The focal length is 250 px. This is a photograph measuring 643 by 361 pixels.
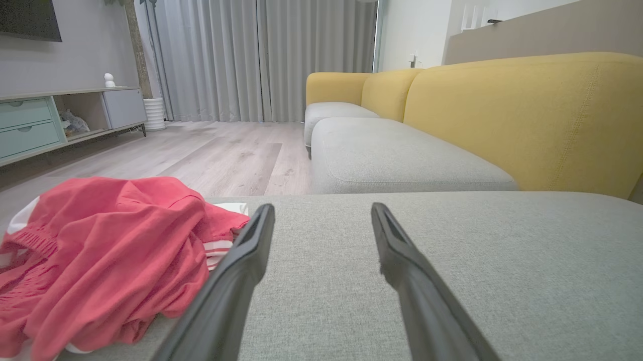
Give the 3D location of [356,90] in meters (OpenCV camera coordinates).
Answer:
(0.392, -1.126, 2.712)

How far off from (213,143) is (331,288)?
240.5cm

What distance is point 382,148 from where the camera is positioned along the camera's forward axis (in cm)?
81.3

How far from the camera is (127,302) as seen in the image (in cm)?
17.3

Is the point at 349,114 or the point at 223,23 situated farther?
the point at 223,23

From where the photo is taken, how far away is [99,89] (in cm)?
188.9

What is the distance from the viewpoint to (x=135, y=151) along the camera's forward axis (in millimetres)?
2049

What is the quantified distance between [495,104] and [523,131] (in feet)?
0.568

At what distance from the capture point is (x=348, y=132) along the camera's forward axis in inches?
42.14

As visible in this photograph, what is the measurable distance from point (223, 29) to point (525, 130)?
363.6 centimetres

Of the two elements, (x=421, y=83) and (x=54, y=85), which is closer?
(x=421, y=83)

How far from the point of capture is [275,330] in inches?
8.13

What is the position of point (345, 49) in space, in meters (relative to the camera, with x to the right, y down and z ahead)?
(0.327, -1.960, 3.337)

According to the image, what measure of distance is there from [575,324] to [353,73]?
9.672ft

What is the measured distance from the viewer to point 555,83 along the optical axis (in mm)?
635

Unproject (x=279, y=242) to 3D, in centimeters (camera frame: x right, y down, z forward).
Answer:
(-5.4, 6.5, 31.2)

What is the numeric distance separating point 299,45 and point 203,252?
12.027 ft

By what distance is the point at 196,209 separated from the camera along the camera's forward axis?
0.843ft

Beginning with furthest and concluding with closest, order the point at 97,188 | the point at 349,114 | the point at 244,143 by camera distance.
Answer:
the point at 244,143
the point at 349,114
the point at 97,188

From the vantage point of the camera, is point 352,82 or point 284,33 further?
point 284,33

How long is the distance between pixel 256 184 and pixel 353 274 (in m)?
1.263

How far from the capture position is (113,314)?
0.554 ft

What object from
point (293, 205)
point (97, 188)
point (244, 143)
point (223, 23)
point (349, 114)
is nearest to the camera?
point (97, 188)
